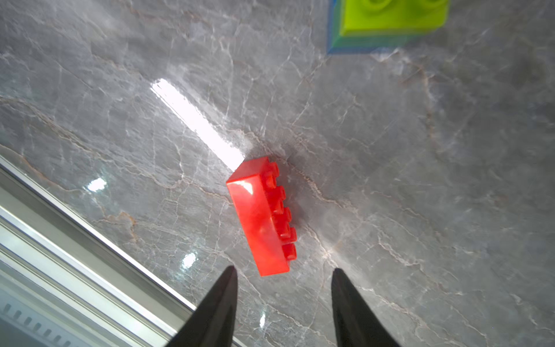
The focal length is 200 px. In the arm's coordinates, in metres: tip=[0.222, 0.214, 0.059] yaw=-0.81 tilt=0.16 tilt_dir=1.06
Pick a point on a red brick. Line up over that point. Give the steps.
Red brick: at (259, 216)
Spot straight below the gripper: (285, 250)
Gap right in the picture: about -0.014 m
Gap up in the picture: about 0.022 m
Picture right, in the arm's axes = (cos(yaw), sin(yaw)) = (cos(-0.81), sin(-0.81)) = (0.689, -0.724)
Picture up, in the arm's axes = (-sin(yaw), cos(yaw)) = (0.724, 0.689)
Move = gap right * picture right + gap up * picture up = -0.014 * (0.689, -0.724) + 0.022 * (0.724, 0.689) = (0.006, 0.025) m
New position = tip + move = (0.222, 0.214) + (0.006, 0.025) = (0.228, 0.239) m
Length of the move = sqrt(0.006^2 + 0.025^2) = 0.026 m
Lined up before moving (within 0.02 m)? 0.026 >= 0.02, so no
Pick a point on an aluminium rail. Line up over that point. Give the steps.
Aluminium rail: at (75, 240)
Spot straight below the gripper: (285, 250)
Gap right in the picture: about -0.183 m
Gap up in the picture: about -0.030 m (as if seen from straight overhead; perspective puts the point's pixel above the landing spot)
Picture right, in the arm's axes = (cos(yaw), sin(yaw)) = (cos(-0.81), sin(-0.81)) = (0.689, -0.724)
Picture up, in the arm's axes = (-sin(yaw), cos(yaw)) = (0.724, 0.689)
Move = gap right * picture right + gap up * picture up = -0.183 * (0.689, -0.724) + (-0.030) * (0.724, 0.689) = (-0.148, 0.112) m
New position = tip + move = (0.222, 0.214) + (-0.148, 0.112) = (0.074, 0.326) m
Length of the move = sqrt((-0.148)^2 + 0.112^2) = 0.186 m
Lined up before moving (within 0.02 m)? 0.186 >= 0.02, so no
